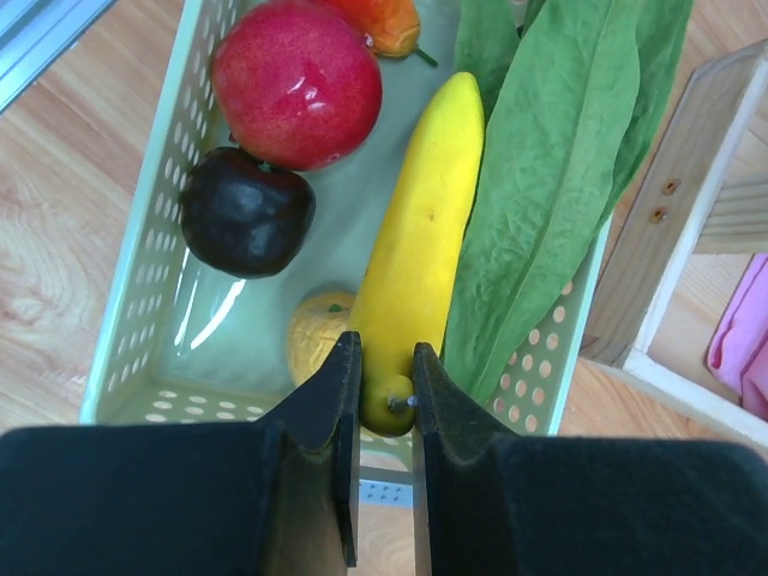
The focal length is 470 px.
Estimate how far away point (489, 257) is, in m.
0.224
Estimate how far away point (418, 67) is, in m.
0.286
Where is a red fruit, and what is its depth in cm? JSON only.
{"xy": [298, 82], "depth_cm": 19.8}
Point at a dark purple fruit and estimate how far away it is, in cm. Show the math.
Location: (247, 213)
Endpoints: (184, 189), (302, 242)
Apparent span = √((302 − 184)² + (242 − 189)²) = 129 px
Physical span ≈ 5.9 cm
Distance = focal length × physical span ÷ apparent span = 470 × 5.9 ÷ 129 = 21.5 cm
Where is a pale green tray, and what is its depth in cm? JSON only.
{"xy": [144, 241], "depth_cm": 18.3}
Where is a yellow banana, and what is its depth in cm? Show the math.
Location: (420, 241)
Endpoints: (376, 241), (457, 262)
Apparent span = √((457 − 376)² + (262 − 241)²) = 84 px
Physical span ≈ 3.0 cm
Distance = focal length × physical span ÷ apparent span = 470 × 3.0 ÷ 84 = 16.8 cm
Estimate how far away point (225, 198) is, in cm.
20.8
